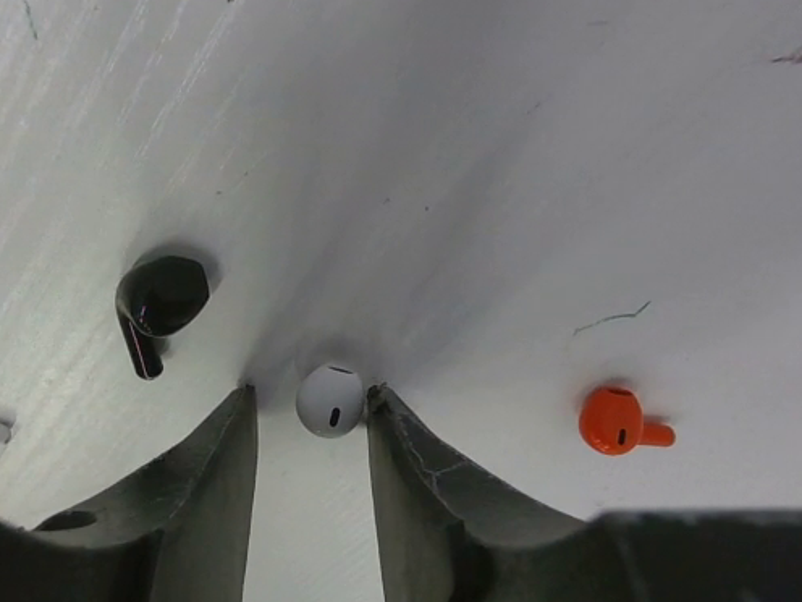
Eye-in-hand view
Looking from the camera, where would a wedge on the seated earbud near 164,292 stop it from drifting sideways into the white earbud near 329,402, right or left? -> right
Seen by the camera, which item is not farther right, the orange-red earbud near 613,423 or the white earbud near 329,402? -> the white earbud
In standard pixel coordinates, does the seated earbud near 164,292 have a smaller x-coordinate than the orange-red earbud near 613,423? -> yes
